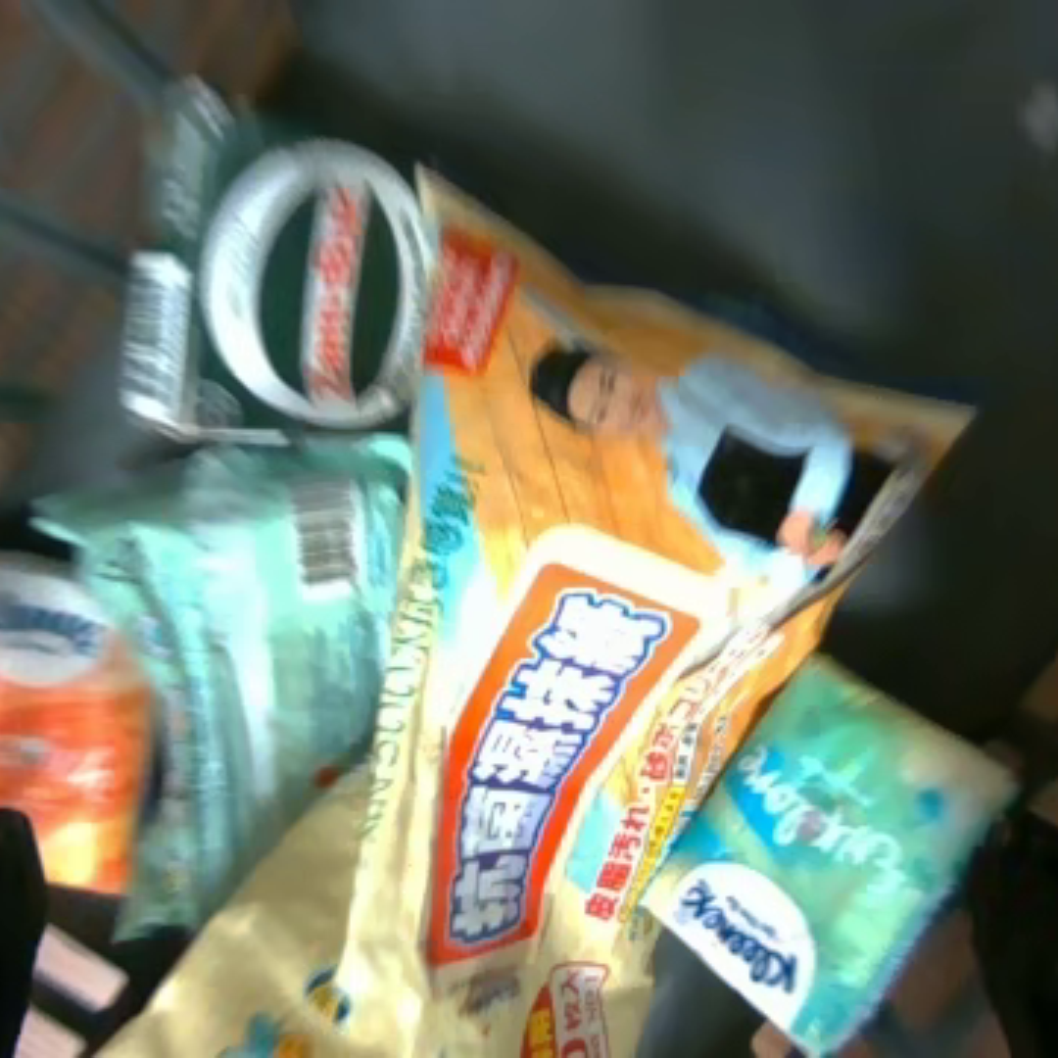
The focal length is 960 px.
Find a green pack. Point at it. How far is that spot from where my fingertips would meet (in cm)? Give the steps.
Where the fingertips would meet: at (487, 868), depth ≈ 9.5 cm
Green pack: at (277, 283), depth ≈ 18.6 cm
Ahead = object depth - fingertip depth = 18.6 - 9.5 = 9.1 cm
Right of the fingertips ≈ -4.2 cm
Down from the fingertips ≈ -8.2 cm
Straight-line distance = √(ahead² + right² + down²) = √(9.1² + (-4.2)² + (-8.2)²) = 12.9 cm
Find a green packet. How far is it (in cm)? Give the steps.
Location: (815, 865)
Edge pixels: (735, 985), (916, 717)
Size in the image = √((916 - 735)² + (985 - 717)²) = 323 px
Actual size ≈ 7.4 cm
Distance from the camera = focal length × actual size / size in the image = 960 × 7.4 / 323 = 22.0 cm
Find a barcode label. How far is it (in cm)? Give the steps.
Location: (324, 501)
Edge pixels: (324, 483), (324, 589)
Size in the image = 589 - 483 = 106 px
Actual size ≈ 2.4 cm
Distance from the camera = focal length × actual size / size in the image = 960 × 2.4 / 106 = 21.7 cm
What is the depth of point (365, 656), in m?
0.224
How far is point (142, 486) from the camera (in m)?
0.212
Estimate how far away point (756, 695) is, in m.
0.217
